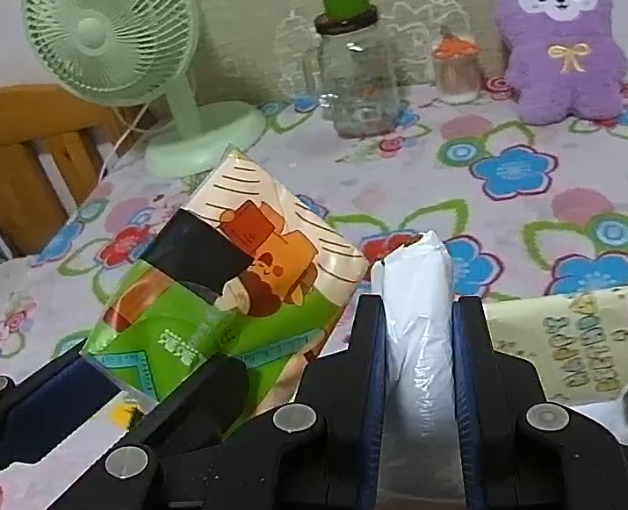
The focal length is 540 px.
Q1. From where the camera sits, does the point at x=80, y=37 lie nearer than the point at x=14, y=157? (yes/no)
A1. yes

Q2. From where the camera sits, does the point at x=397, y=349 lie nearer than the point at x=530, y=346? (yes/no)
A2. yes

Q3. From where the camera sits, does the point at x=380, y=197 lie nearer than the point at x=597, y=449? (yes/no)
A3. no

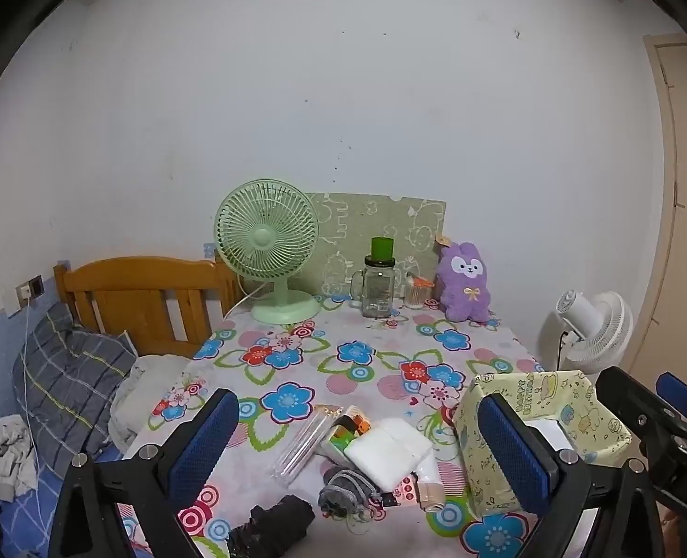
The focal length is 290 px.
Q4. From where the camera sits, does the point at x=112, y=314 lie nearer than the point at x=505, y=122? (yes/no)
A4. no

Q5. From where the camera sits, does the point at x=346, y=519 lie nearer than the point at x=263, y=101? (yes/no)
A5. yes

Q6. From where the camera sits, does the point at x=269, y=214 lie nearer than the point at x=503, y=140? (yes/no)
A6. yes

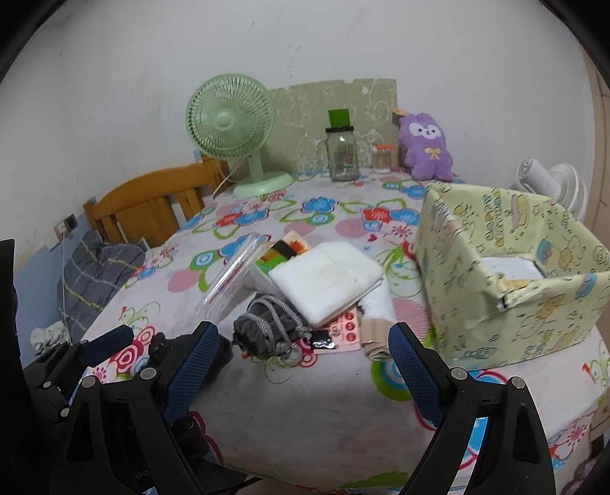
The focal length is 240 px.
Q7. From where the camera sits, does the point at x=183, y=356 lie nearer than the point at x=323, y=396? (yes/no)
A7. yes

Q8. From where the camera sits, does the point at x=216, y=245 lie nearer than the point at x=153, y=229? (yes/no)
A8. yes

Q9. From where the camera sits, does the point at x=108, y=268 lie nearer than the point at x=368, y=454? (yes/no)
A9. no

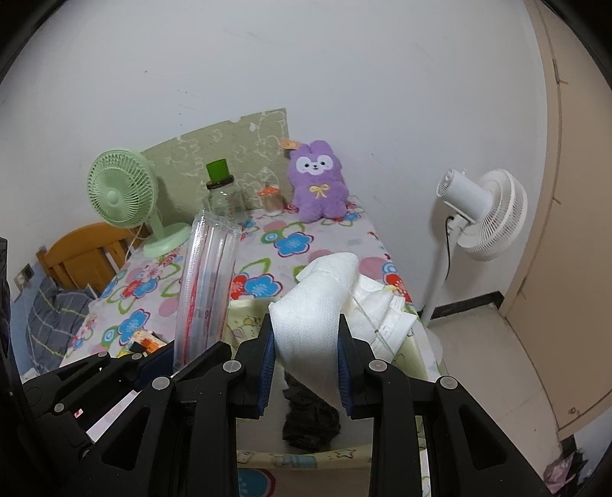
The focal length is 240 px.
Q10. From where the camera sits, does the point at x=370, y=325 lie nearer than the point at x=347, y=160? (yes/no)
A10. yes

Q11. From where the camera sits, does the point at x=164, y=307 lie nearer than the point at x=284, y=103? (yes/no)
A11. yes

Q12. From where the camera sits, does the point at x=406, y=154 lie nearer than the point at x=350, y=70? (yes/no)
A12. no

